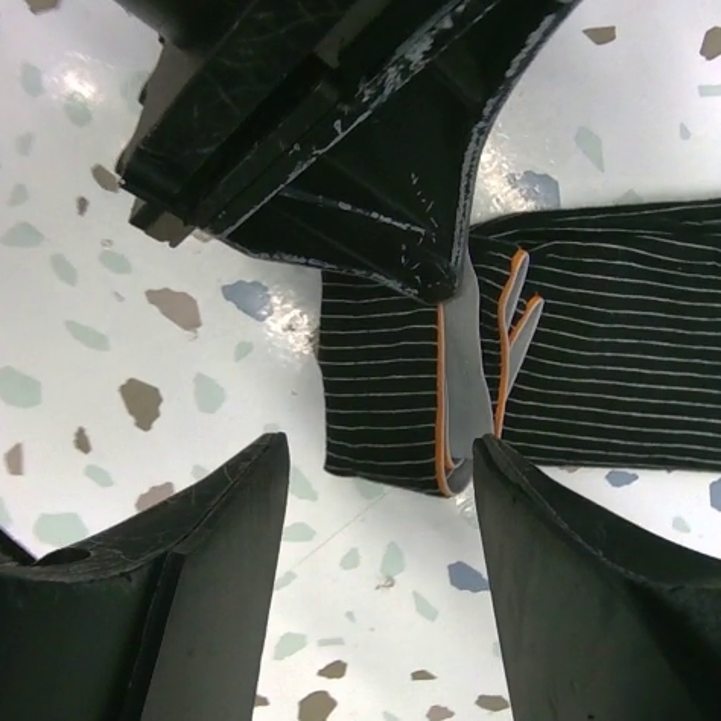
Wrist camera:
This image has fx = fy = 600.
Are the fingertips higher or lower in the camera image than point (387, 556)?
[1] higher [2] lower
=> [1]
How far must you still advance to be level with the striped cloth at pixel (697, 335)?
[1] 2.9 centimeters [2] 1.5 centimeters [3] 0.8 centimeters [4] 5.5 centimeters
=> [4]
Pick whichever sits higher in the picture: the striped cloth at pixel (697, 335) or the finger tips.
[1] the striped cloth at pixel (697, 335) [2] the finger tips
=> [1]
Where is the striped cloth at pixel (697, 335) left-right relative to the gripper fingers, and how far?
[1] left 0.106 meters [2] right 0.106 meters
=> [2]
